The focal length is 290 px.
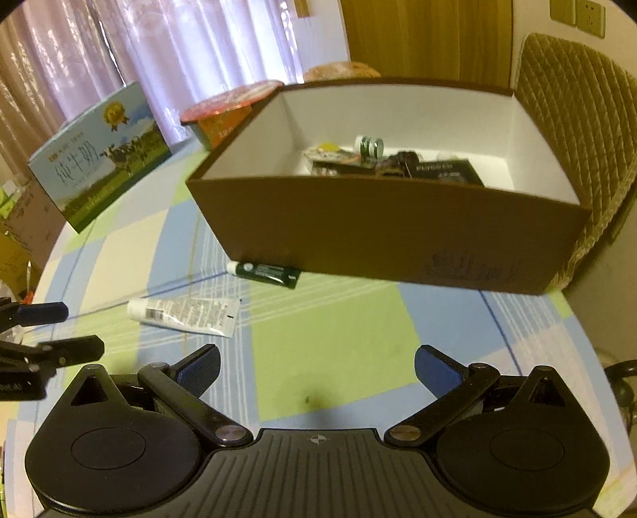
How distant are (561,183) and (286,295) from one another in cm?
28.4

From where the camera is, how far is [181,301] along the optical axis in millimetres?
302

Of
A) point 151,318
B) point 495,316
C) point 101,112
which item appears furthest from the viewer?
point 101,112

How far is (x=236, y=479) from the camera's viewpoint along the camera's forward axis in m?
0.04

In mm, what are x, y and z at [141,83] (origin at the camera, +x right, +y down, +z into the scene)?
(-829, -906, 1002)

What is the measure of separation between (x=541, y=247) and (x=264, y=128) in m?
0.34

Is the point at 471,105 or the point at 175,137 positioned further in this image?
the point at 175,137

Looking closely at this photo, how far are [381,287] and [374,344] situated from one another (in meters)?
0.06

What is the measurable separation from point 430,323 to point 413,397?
68 mm

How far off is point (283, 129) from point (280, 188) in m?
0.24

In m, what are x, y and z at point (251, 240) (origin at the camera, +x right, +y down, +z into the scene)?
(-0.065, -0.035, 0.285)

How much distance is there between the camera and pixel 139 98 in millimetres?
433

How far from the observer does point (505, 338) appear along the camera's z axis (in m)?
0.22

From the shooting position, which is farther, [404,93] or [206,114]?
[206,114]

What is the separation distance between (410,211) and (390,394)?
0.14 m

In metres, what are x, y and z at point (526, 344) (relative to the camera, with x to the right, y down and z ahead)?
(0.183, 0.060, 0.209)

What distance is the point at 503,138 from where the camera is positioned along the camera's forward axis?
329mm

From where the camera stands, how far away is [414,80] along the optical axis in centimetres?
31.1

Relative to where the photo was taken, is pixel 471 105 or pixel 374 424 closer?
pixel 374 424

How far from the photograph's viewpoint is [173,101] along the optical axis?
3.736 ft

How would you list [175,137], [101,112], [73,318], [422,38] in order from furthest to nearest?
[175,137]
[422,38]
[101,112]
[73,318]

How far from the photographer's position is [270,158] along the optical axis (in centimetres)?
37.9

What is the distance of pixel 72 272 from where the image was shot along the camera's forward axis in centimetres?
40.3
